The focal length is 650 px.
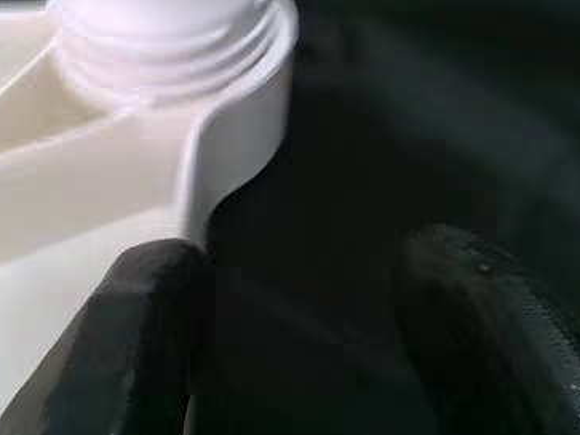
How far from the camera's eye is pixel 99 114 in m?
0.148

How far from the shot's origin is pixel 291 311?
0.425ft

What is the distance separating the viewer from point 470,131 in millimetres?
167

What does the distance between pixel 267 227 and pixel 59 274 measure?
0.048 metres

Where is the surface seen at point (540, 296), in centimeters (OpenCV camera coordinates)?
(2.8, 0.9, 7.5)

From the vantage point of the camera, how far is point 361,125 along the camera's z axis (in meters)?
0.167

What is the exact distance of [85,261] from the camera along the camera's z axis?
0.145 meters

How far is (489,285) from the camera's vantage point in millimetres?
76

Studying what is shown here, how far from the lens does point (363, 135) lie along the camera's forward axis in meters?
0.165

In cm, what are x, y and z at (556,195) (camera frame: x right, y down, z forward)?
(6.2, -0.5, 15.5)

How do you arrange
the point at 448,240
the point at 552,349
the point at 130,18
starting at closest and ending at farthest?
the point at 552,349, the point at 448,240, the point at 130,18

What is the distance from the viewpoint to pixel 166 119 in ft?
0.466

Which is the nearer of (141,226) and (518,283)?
(518,283)

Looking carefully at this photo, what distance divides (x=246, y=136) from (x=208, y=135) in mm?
13

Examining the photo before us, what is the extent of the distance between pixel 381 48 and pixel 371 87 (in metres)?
0.015

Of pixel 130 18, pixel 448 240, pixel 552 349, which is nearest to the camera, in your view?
pixel 552 349

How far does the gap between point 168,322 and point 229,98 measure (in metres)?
0.080

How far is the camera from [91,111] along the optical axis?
15.0 centimetres

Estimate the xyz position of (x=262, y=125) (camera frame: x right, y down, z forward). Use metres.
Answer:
(-0.007, -0.022, 0.154)

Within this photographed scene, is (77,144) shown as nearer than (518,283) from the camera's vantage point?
No

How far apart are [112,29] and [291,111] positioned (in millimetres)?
53

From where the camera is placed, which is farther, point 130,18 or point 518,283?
point 130,18
